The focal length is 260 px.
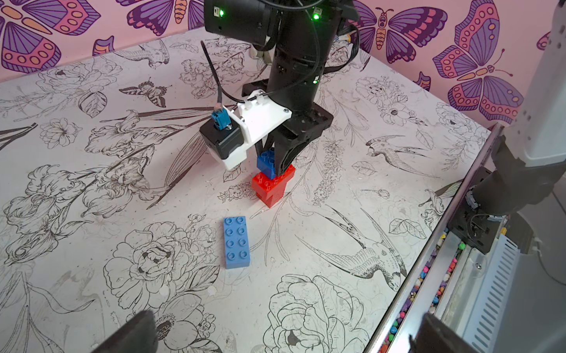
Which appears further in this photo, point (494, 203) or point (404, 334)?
point (494, 203)

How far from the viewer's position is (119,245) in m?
0.348

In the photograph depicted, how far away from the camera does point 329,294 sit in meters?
0.357

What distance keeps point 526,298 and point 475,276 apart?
81 mm

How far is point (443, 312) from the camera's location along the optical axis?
0.365 metres

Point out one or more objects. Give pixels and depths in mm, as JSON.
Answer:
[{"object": "longer light blue brick", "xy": [237, 242], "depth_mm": 357}, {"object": "short dark blue brick", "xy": [266, 162], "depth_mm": 368}]

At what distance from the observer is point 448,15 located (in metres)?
0.633

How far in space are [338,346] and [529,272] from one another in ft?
1.174

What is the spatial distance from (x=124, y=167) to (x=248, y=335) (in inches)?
11.83

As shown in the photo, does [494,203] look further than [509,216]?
No

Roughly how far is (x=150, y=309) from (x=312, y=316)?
7.74 inches

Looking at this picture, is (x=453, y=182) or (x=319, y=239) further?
(x=453, y=182)

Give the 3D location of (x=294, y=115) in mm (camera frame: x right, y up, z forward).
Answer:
(13, 66, 303)

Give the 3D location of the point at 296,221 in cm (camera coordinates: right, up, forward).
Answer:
(2.1, -6.6, 41.2)

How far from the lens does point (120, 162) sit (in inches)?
16.58

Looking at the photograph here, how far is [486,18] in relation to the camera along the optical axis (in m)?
0.589

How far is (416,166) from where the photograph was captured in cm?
52.9

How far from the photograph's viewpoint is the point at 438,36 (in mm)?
666
